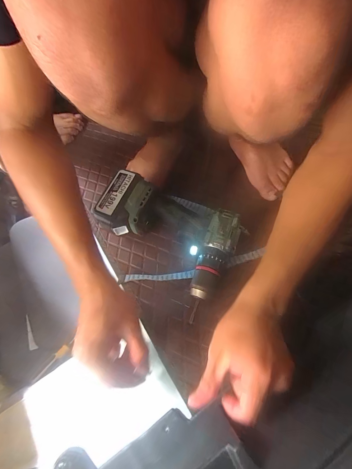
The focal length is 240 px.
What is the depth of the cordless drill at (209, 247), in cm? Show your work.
Edges: (102, 195), (222, 274)
Real span ≈ 25.5 cm
Span in pixels = √((222 - 102)² + (274 - 195)²) = 144 px
Depth = focal length · real span / span in pixels = 240 · 25.5 / 144 = 42.5 cm
